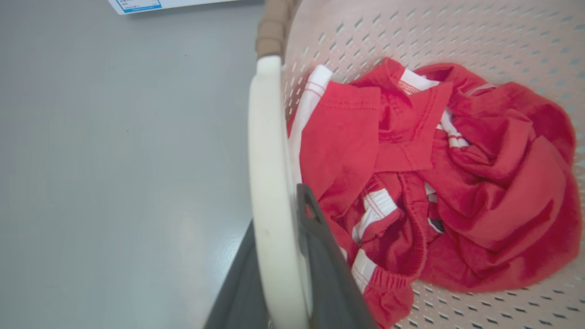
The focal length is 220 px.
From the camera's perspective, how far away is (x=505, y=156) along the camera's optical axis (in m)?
0.16

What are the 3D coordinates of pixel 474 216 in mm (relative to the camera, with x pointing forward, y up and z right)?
(170, -31, 140)

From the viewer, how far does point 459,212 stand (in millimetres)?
177

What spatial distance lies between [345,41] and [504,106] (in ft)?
0.47

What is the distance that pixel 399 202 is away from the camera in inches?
7.18

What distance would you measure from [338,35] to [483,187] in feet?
0.50

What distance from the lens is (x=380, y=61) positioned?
0.548ft

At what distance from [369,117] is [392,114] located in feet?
0.07

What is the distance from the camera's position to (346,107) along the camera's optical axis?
6.40 inches

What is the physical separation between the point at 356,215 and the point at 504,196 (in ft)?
0.35

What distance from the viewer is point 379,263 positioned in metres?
0.18

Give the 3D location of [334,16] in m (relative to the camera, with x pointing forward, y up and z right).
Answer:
(0.123, 0.090, 0.023)

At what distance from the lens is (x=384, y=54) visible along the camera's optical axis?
6.46 inches

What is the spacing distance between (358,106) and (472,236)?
5.25 inches

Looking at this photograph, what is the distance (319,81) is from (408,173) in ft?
0.34

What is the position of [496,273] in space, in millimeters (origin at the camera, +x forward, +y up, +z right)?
(163, -73, 153)

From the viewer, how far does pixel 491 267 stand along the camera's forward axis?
168 millimetres

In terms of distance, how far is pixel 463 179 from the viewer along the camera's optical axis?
17.9 centimetres
